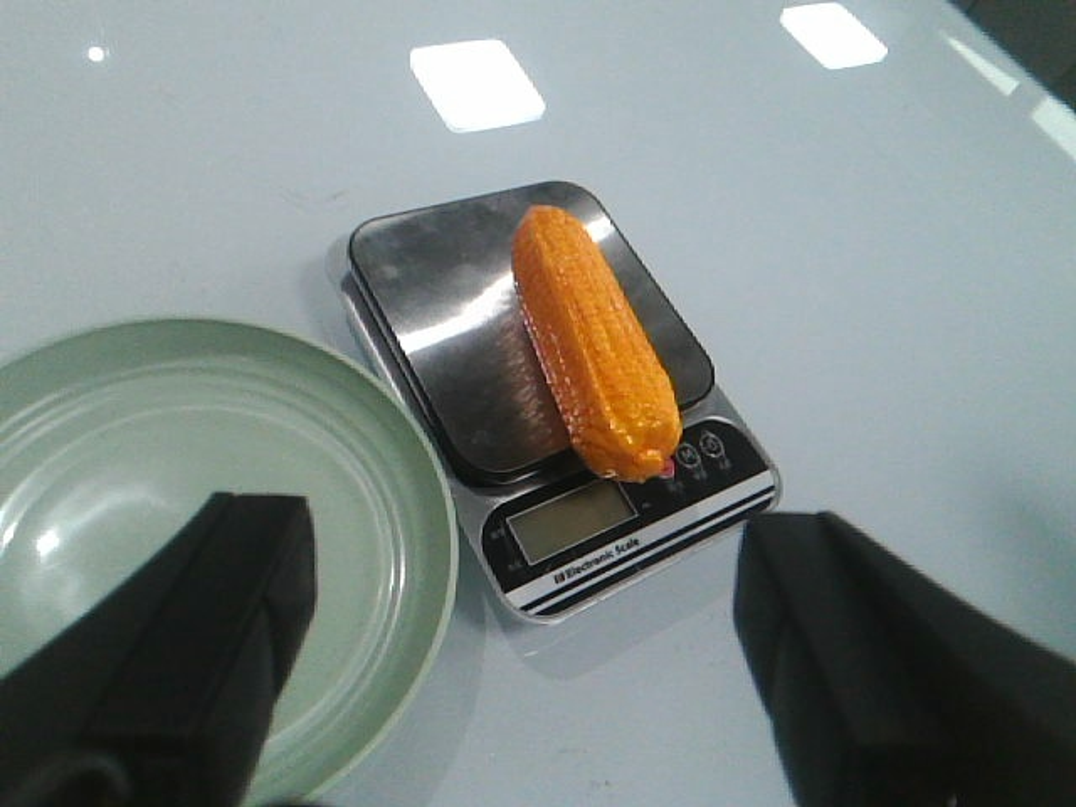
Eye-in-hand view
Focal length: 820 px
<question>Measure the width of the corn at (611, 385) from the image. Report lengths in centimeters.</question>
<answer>Around 4.3 centimeters, I'd say.</answer>
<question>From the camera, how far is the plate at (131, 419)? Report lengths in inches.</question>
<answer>Roughly 13.1 inches from the viewpoint.</answer>
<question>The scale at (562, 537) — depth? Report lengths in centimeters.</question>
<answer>Around 33.4 centimeters.</answer>
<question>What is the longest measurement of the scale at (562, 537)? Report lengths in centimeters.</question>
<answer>It's 19.8 centimeters long.</answer>
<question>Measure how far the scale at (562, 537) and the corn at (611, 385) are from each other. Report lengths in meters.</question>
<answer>I'd say 0.066 meters.</answer>
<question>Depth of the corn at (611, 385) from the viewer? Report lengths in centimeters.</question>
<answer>Looks like 31.8 centimeters.</answer>
